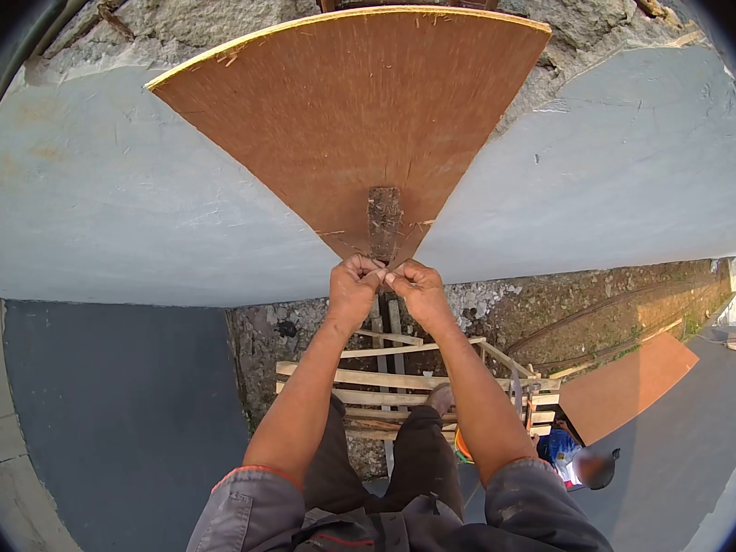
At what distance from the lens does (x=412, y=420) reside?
1.098m

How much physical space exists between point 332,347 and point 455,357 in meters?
0.180

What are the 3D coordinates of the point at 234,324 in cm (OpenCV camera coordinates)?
(-124.8, 44.4, 241.8)

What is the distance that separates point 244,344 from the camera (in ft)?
8.048

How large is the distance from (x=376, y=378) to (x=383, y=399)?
0.107 m

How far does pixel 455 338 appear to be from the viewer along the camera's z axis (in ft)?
1.307

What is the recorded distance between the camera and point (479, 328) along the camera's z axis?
8.055 ft

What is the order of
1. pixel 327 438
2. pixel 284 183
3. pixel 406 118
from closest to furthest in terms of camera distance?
pixel 406 118 < pixel 284 183 < pixel 327 438

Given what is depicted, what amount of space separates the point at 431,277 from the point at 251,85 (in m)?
0.367

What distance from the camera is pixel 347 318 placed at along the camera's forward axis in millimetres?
402

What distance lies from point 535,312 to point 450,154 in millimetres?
2812

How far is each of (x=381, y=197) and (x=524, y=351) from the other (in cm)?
278.4

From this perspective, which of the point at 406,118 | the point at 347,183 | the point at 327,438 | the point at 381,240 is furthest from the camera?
the point at 327,438

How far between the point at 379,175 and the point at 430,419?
107.2 centimetres

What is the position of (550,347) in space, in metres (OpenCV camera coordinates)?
(1.859, 0.696, 2.394)

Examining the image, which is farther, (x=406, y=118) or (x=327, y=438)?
(x=327, y=438)

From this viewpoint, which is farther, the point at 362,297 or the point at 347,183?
the point at 362,297

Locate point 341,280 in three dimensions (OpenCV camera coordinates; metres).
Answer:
(-0.039, 0.006, 0.416)

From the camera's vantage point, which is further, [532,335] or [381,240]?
[532,335]

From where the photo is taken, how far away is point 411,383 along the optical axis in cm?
119.9

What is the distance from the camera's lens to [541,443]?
1.473 meters

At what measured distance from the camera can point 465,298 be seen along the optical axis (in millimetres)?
2462

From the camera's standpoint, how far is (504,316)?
8.126 ft
